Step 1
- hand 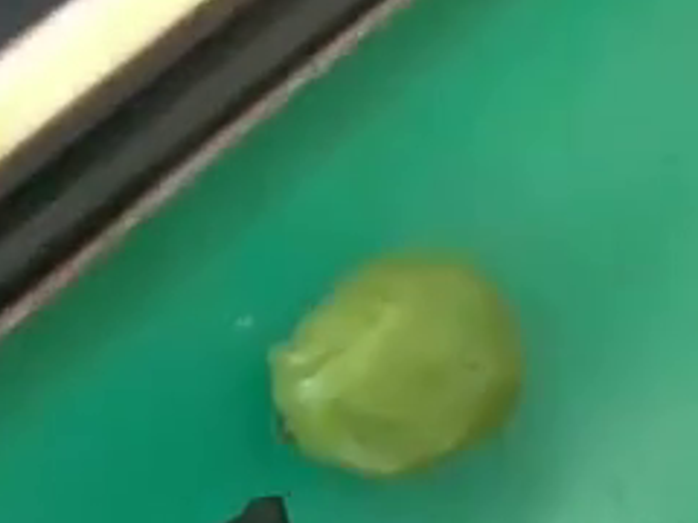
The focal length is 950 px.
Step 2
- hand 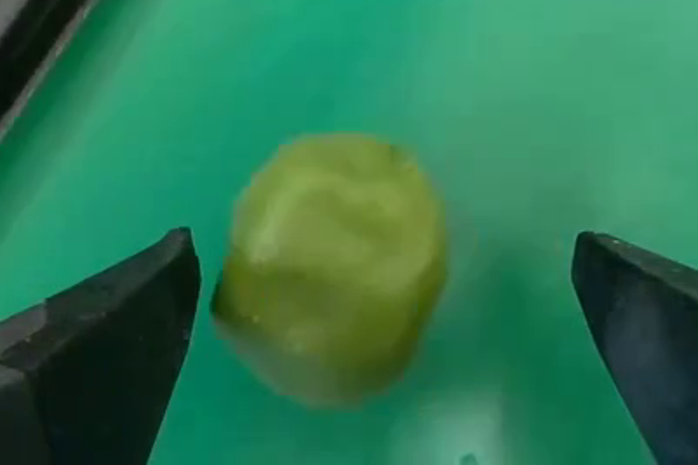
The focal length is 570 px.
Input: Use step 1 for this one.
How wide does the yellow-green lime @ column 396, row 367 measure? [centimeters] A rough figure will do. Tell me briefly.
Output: roughly 5 cm
